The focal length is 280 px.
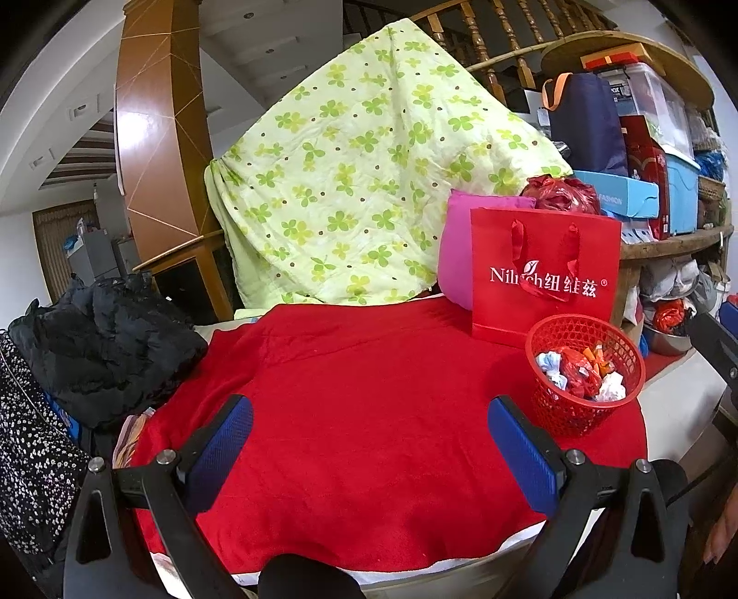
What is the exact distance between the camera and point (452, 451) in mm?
430

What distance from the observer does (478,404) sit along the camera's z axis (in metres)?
0.514

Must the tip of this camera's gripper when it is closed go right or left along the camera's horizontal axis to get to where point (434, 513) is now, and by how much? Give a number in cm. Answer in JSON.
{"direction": "right", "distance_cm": 9.7}

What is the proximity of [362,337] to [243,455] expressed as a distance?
0.487 meters

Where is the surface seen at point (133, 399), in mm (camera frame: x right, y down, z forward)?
(-611, 217, 526)

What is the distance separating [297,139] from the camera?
108.5 centimetres

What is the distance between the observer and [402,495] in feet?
1.233

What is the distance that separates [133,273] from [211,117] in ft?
11.685

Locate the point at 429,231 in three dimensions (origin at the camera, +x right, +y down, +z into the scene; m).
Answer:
(0.251, -0.352, 1.116)

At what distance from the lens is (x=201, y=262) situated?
1.058 meters

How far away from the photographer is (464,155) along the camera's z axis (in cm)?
81.1

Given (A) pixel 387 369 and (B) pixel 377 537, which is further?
(A) pixel 387 369

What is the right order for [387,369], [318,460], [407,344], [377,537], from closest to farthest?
[377,537], [318,460], [387,369], [407,344]

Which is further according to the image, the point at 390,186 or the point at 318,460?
the point at 390,186

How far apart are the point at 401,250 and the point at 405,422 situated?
0.851m

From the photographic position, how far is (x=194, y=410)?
632 millimetres

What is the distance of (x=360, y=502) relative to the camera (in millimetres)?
380

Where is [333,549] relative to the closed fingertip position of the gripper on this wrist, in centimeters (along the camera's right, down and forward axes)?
(-5.1, 31.1, 18.2)

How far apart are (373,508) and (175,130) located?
4.736 feet

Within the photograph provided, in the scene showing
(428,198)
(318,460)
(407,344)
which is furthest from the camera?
(428,198)

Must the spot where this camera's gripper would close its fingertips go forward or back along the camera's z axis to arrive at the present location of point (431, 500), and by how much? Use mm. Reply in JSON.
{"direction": "forward", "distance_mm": 226}

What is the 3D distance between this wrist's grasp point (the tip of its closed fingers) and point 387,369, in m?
0.577

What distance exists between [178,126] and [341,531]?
58.08 inches

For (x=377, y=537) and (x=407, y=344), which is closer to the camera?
(x=377, y=537)

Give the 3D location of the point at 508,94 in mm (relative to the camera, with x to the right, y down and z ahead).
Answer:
(815, -1296, 1116)

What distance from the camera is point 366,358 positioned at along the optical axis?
759mm

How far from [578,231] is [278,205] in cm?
114.4
